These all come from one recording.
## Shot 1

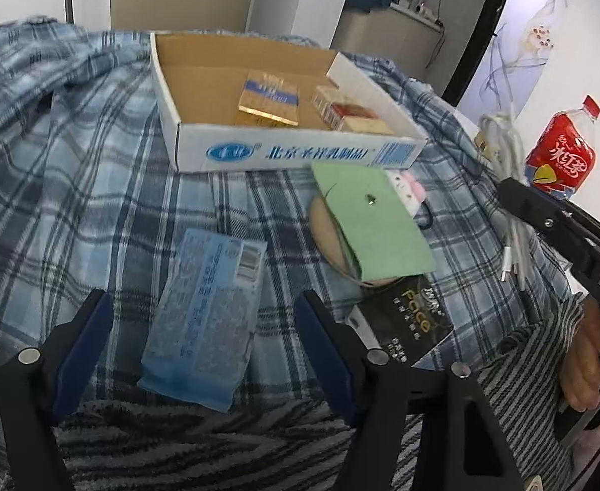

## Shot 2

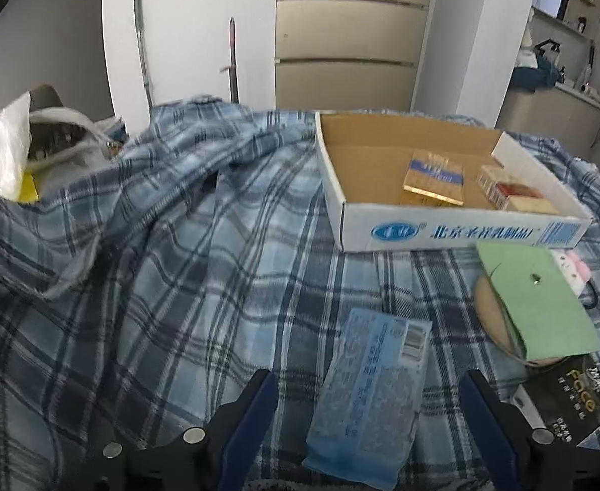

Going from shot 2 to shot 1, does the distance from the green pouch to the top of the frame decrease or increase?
Decrease
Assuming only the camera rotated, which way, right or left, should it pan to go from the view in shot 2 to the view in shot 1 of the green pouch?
Right
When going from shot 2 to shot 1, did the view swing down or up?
Down
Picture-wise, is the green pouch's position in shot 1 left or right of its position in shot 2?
Left
